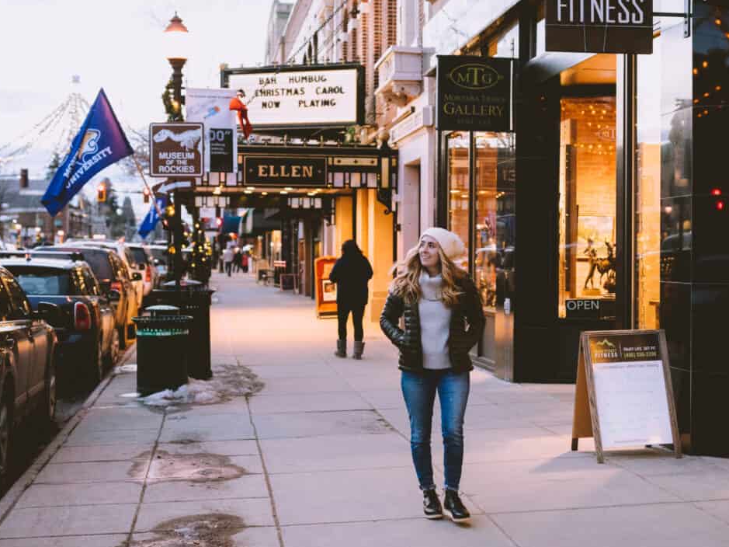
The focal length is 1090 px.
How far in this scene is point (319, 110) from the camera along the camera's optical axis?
26.3 meters

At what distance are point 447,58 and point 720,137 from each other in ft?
18.1

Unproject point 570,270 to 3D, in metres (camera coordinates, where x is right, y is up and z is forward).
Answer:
(2.54, 0.04, 13.28)

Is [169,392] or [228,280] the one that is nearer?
[169,392]

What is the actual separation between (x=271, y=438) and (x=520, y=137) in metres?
5.47

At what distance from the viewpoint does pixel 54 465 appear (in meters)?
8.74

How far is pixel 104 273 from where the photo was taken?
18.9 metres

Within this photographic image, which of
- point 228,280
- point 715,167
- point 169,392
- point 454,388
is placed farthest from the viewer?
point 228,280

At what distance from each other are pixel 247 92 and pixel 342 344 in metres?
11.5

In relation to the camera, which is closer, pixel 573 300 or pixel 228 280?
pixel 573 300

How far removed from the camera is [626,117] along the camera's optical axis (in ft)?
33.8

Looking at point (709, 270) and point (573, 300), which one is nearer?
point (709, 270)

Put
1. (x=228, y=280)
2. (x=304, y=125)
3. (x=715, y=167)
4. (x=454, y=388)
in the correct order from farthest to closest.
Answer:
(x=228, y=280) → (x=304, y=125) → (x=715, y=167) → (x=454, y=388)

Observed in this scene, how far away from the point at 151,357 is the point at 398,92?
966 centimetres

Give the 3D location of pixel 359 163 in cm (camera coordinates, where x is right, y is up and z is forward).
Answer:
(-11, 233, 2303)

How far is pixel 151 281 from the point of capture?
30.2 m

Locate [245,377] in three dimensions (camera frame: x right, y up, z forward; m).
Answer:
(-1.57, -1.37, 14.56)

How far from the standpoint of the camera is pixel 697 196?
8.37m

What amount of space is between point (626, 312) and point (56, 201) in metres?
7.98

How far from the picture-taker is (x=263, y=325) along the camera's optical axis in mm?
24304

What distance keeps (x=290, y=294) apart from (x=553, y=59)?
28697 mm

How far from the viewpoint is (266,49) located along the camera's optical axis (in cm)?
6311

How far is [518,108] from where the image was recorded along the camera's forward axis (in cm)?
1341
